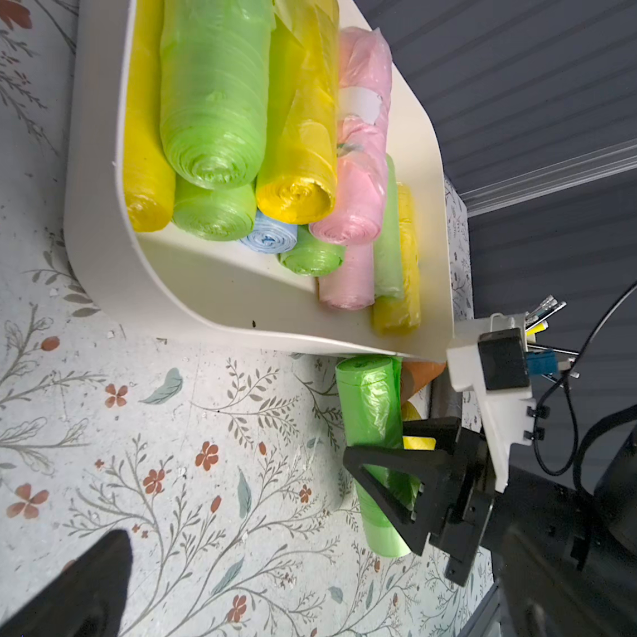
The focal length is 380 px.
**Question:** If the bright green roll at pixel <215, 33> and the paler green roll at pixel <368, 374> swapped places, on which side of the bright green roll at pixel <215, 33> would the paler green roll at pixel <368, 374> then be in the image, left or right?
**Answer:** left

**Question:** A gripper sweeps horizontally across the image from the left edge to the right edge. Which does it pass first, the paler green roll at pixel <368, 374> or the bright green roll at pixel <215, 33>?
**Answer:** the bright green roll

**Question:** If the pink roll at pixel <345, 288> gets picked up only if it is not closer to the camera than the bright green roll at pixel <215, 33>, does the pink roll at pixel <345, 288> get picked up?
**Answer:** yes

